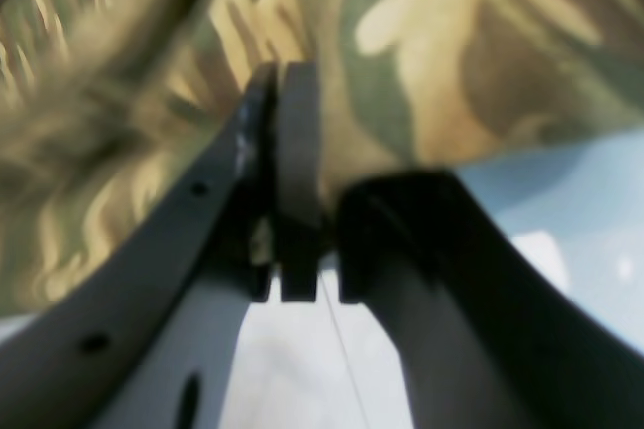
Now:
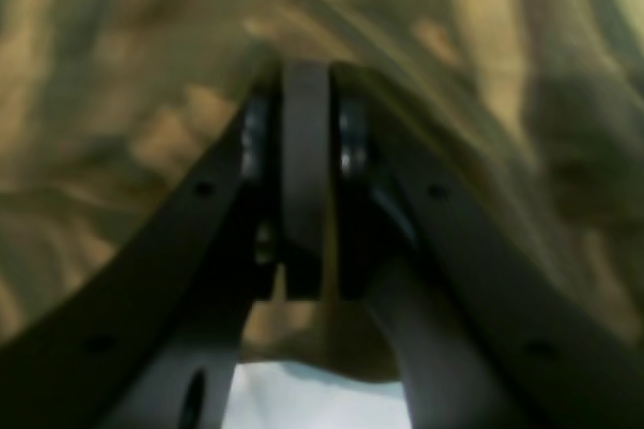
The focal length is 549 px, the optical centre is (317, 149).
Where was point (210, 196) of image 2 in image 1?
on the gripper
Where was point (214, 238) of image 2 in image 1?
on the gripper
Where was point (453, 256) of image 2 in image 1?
on the gripper
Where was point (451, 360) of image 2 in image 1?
on the gripper
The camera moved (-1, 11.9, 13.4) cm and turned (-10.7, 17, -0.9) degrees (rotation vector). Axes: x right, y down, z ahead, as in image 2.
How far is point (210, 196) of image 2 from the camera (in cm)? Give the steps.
Same point in image 1: it moves with the camera, so can't triangulate
Depth ~ 8.2 cm
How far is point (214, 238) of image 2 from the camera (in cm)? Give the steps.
Same point in image 1: it moves with the camera, so can't triangulate
Depth ~ 7.4 cm
